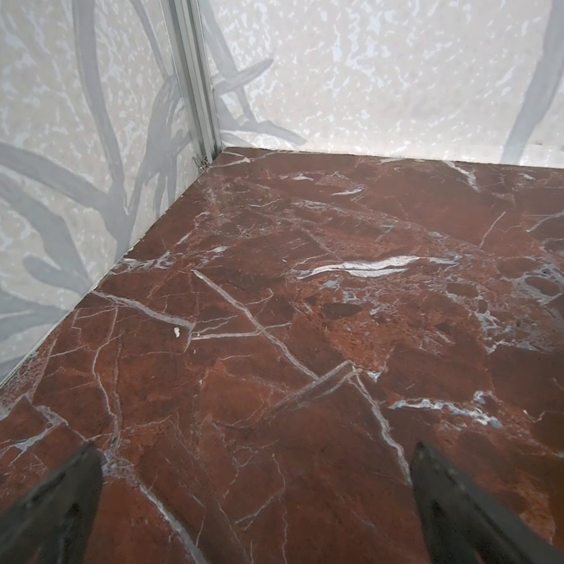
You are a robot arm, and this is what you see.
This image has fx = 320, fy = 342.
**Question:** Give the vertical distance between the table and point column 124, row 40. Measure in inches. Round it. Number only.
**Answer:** 5

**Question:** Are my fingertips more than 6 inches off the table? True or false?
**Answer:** False.

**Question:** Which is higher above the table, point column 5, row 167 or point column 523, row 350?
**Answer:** point column 5, row 167

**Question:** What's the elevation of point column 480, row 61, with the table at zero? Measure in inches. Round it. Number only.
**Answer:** 3

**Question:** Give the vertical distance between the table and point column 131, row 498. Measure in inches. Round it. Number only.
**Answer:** 0

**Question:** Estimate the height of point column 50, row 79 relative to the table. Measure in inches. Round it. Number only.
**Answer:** 5

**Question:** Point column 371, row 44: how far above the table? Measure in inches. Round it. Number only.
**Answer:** 4

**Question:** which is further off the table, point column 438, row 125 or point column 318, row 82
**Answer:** point column 318, row 82

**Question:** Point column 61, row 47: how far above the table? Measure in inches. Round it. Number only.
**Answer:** 6

